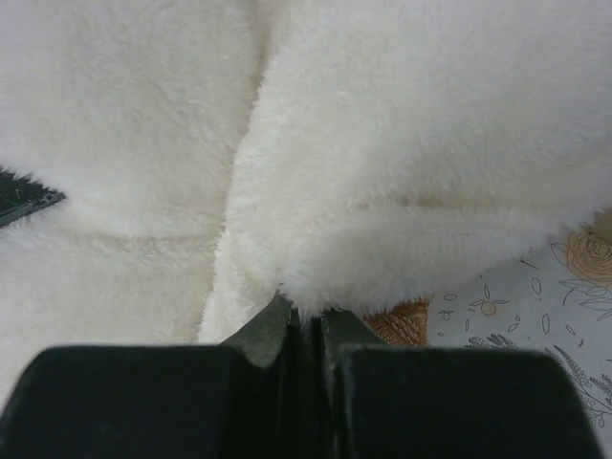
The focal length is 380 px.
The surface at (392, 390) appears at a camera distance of 3.1 centimeters.
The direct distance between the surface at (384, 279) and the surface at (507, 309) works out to 17.5 centimeters.
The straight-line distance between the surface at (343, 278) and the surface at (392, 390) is 8.4 centimeters.
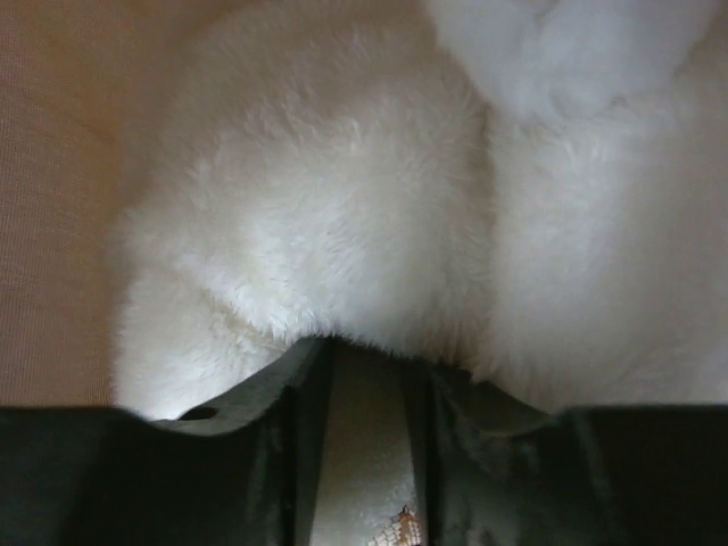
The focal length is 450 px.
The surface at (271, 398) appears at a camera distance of 8.2 centimeters.
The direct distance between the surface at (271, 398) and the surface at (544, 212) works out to 7.6 centimeters.
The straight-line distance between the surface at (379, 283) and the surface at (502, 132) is 4.8 centimeters.
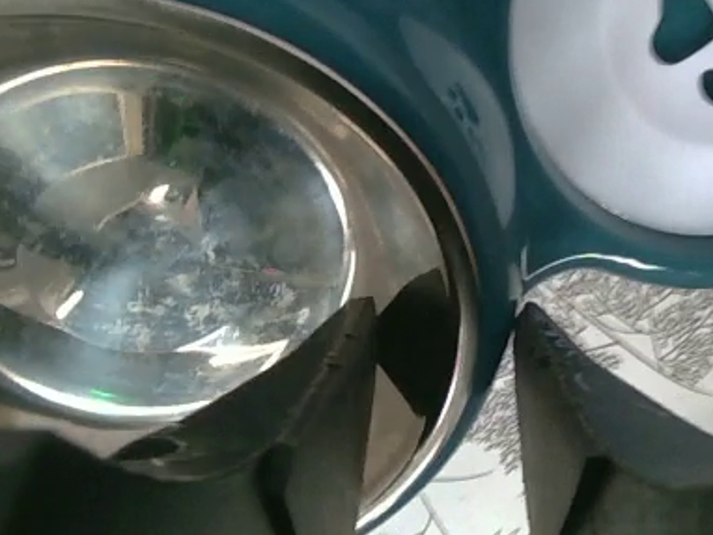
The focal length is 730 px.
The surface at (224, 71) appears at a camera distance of 12.1 centimeters.
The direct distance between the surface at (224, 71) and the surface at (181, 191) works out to 2.9 centimeters.
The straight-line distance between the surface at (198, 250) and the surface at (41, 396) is 4.5 centimeters.
